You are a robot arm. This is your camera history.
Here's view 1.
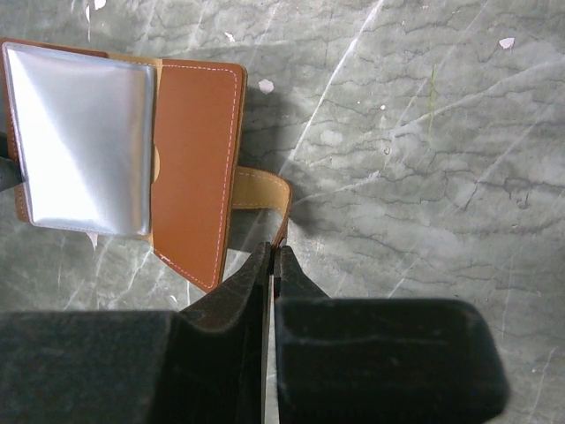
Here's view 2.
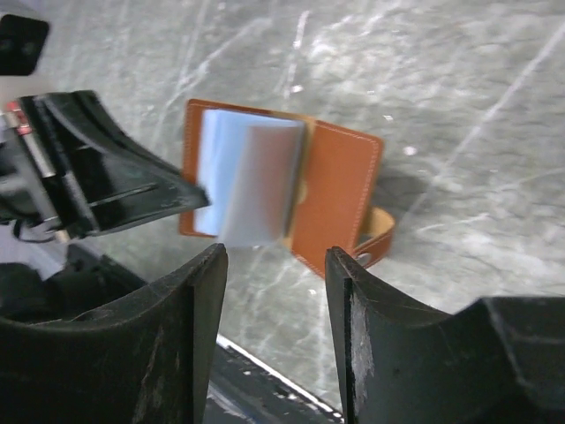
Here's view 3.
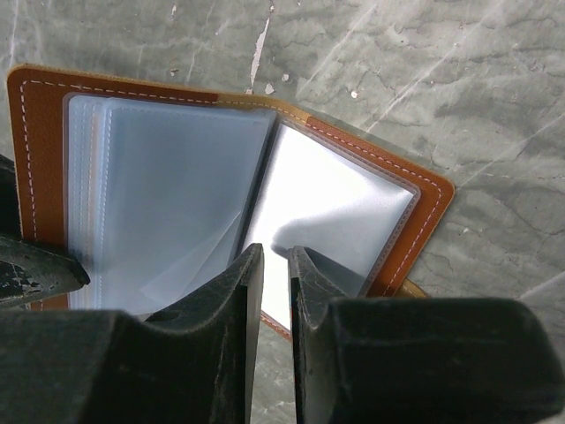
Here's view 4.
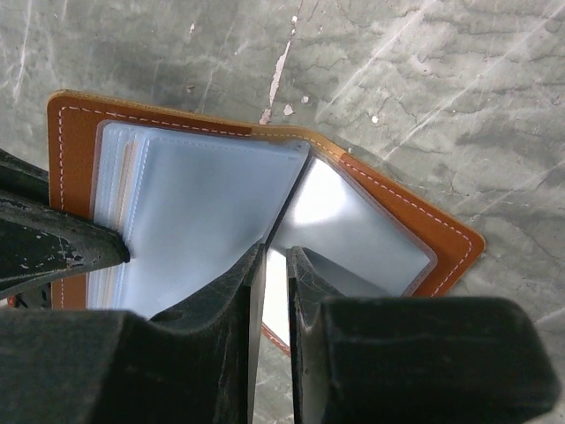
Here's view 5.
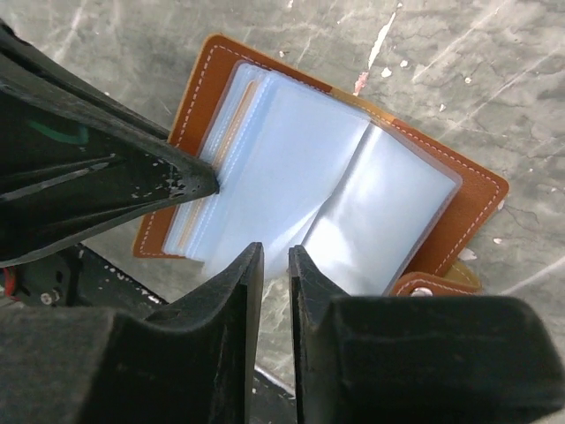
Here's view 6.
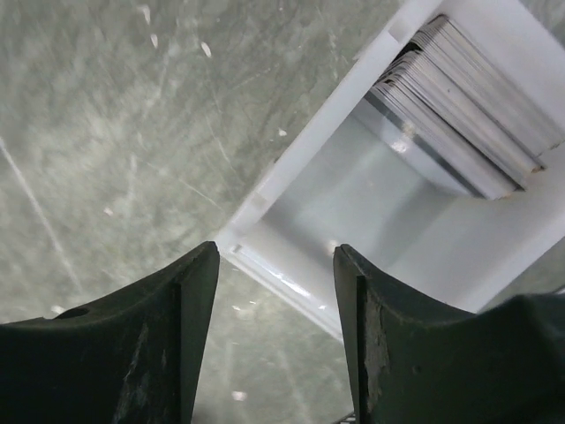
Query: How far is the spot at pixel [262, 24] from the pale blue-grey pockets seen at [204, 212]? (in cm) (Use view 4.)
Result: Approx. 7.9 cm
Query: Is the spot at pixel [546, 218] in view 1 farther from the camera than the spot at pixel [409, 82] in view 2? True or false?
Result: False
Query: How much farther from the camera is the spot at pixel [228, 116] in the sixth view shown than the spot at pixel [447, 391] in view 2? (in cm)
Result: 17.8 cm
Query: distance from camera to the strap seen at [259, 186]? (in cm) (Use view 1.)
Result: Approx. 17.0 cm
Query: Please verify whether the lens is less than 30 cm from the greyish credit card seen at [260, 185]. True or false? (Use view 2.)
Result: True
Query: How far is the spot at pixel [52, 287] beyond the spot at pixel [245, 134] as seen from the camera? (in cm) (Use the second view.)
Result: Approx. 18.1 cm
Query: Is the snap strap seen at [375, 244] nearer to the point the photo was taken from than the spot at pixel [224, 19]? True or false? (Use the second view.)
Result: True
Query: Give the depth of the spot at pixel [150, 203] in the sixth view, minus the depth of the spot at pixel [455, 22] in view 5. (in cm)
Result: 9.1 cm
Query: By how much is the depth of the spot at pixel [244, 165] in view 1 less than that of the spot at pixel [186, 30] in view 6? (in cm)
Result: 2.8 cm
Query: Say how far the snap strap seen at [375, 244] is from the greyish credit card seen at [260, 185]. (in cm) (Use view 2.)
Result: Approx. 8.6 cm
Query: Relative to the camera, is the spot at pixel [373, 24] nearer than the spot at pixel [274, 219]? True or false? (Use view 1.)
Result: True
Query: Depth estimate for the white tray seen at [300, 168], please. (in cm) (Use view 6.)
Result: Approx. 14.9 cm
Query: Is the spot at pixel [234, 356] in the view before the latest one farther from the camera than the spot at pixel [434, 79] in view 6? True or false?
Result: False
